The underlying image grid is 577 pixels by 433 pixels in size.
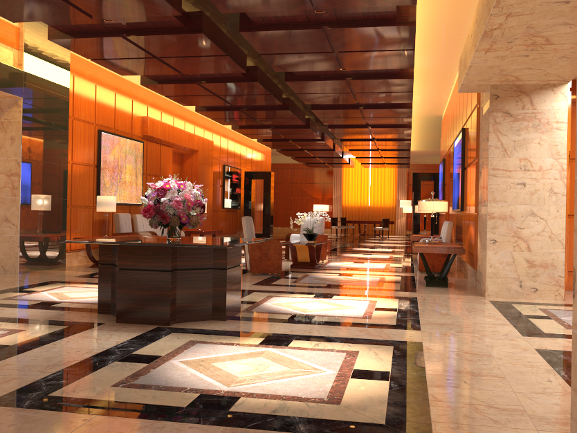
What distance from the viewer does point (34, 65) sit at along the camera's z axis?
975 cm

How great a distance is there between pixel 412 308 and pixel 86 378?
13.2ft

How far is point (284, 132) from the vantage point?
17089mm

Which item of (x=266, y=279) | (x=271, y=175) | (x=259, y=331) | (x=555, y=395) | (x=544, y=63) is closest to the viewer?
(x=555, y=395)

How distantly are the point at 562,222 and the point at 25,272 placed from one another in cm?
787

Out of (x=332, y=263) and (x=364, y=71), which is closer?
(x=364, y=71)

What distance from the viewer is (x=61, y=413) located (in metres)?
3.09

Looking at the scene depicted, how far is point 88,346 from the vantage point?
4598mm

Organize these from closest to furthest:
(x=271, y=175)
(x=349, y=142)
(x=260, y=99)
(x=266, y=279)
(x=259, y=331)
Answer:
(x=259, y=331) → (x=266, y=279) → (x=260, y=99) → (x=349, y=142) → (x=271, y=175)

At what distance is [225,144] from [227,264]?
48.6 feet

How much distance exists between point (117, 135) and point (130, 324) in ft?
25.7

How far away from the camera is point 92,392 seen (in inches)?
136

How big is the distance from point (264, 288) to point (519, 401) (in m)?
5.19

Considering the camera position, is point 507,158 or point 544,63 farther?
point 507,158

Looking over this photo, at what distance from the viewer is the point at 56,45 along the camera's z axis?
10.4 meters

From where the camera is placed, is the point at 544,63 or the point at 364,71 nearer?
the point at 544,63

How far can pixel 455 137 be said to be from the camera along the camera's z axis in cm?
1293

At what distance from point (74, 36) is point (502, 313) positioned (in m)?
6.34

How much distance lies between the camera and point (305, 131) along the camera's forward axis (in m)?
16.8

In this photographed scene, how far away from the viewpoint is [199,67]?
31.3ft

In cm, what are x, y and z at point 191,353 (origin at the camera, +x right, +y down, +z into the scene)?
(-70, 99, 445)

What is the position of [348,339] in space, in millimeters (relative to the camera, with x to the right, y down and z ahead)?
(492, 1014, 5048)

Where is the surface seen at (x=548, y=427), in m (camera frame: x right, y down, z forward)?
(1.28, 1.04, 3.04)
